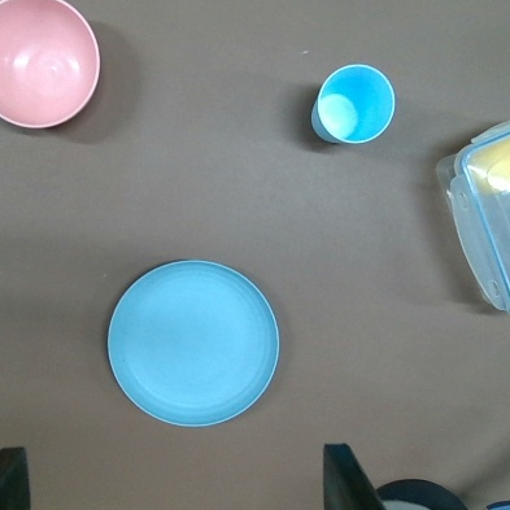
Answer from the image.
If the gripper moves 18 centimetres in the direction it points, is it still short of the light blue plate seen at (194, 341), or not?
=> yes
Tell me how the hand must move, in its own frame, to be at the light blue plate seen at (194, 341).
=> 0.5 centimetres left; 7.9 centimetres down; 43.7 centimetres forward
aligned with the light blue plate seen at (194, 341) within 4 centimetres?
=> no
